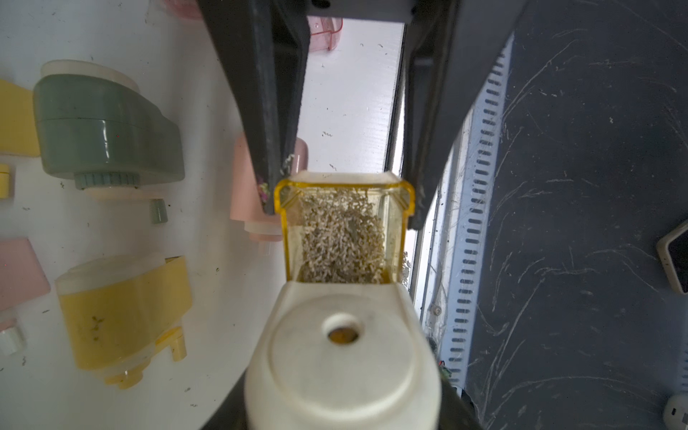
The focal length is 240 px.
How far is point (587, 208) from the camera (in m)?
0.306
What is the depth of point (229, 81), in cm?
6.4
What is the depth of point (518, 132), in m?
0.287
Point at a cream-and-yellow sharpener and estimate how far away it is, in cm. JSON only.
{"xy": [125, 296], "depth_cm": 16.1}
